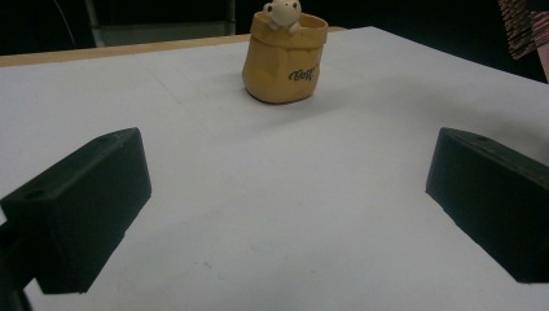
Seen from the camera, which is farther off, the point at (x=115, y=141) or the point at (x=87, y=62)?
the point at (x=87, y=62)

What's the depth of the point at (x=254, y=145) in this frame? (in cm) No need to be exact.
24 centimetres

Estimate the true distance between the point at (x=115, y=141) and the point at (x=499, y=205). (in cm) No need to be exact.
9 centimetres

